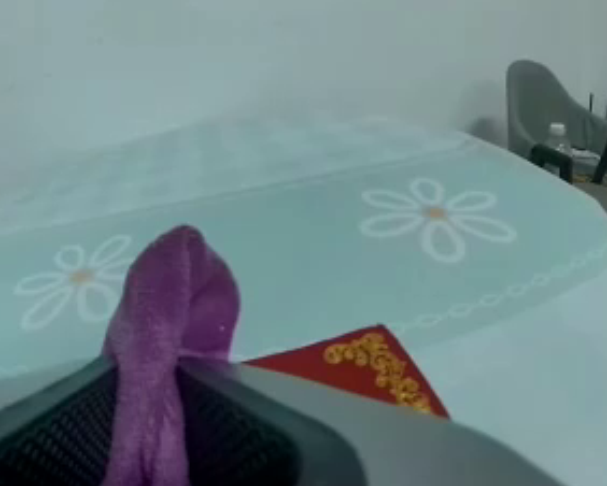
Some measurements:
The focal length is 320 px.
farther one between the spot at pixel [394, 153] and the cloth at [151, 441] = The spot at pixel [394, 153]
depth of the spot at pixel [188, 235] = 0.109m
viewer distance to the spot at pixel [433, 373] = 0.209m
farthest of the spot at pixel [100, 239] and the spot at pixel [384, 48] = The spot at pixel [384, 48]
more distant of the spot at pixel [334, 345] / the spot at pixel [388, 74] = The spot at pixel [388, 74]
distance the spot at pixel [100, 239] to the cloth at [151, 441] = 0.314m
